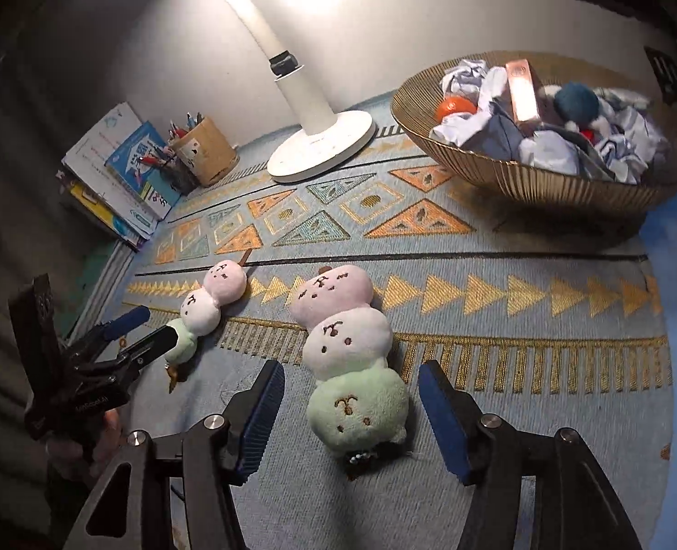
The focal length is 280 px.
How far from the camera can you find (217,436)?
0.07 m

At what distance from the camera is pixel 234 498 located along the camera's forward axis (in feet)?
0.45

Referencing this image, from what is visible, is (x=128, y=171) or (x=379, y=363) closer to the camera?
(x=379, y=363)

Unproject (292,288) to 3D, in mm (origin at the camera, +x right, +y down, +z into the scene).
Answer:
(-38, 11, 227)

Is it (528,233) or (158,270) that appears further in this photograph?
(158,270)

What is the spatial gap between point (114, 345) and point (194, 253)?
225 mm

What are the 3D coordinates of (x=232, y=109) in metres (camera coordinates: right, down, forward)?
(-0.204, -0.319, 0.444)

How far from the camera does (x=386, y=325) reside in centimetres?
14.8

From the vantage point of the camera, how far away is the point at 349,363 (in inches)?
5.43

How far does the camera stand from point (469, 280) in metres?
0.16

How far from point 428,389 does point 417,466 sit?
0.05 meters

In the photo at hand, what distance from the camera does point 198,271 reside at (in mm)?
323

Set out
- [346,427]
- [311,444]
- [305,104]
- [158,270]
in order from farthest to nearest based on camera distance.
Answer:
[158,270] > [305,104] > [311,444] > [346,427]

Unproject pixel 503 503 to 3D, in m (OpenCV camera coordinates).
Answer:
(0.037, 0.050, 0.039)

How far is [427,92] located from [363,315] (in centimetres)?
23.7

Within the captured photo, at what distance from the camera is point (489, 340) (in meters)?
0.14

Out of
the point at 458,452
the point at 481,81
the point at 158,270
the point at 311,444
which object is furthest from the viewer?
the point at 158,270

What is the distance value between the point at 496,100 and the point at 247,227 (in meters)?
0.29

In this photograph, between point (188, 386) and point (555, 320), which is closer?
point (555, 320)

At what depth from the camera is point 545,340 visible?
120 mm

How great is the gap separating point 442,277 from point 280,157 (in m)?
0.30

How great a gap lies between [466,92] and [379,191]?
0.432 feet

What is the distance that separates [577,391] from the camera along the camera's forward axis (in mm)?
96
